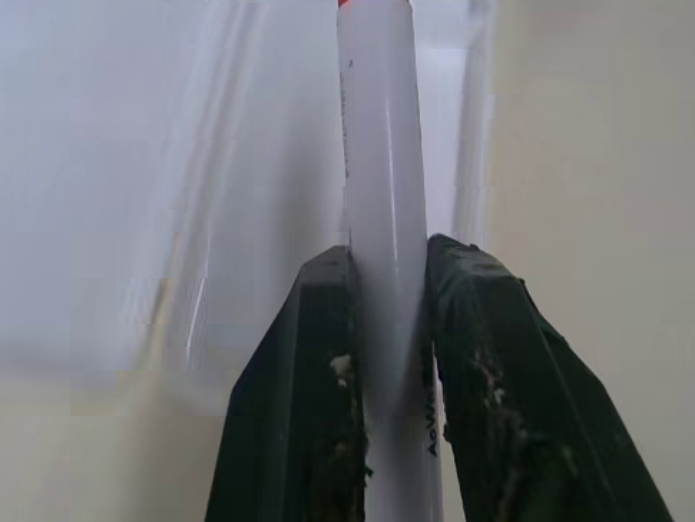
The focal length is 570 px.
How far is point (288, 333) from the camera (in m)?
0.070
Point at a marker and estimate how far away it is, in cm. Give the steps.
Location: (380, 154)
Opposite edges: (352, 258), (425, 254)
Apparent size = sqrt((425 - 352)**2 + (258 - 254)**2) = 73 px
Actual size ~ 1.2 cm
Depth = focal length * actual size / apparent size = 570 * 1.2 / 73 = 9.4 cm
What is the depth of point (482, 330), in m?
0.069
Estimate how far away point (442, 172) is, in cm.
19.0
